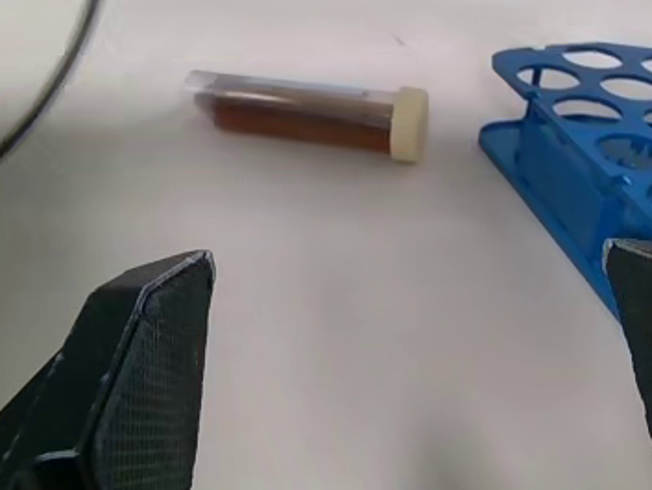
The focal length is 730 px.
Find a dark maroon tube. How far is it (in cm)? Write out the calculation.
Pixel: (309, 115)
Endpoints: (201, 109), (426, 127)
Span in the image = √((426 − 201)² + (127 − 109)²) = 226 px
Actual span ≈ 10.6 cm
Depth = focal length × actual span ÷ span in the image = 730 × 10.6 ÷ 226 = 34.2 cm
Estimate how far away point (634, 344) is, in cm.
9.6
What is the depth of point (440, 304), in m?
0.26
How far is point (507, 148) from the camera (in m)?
0.34
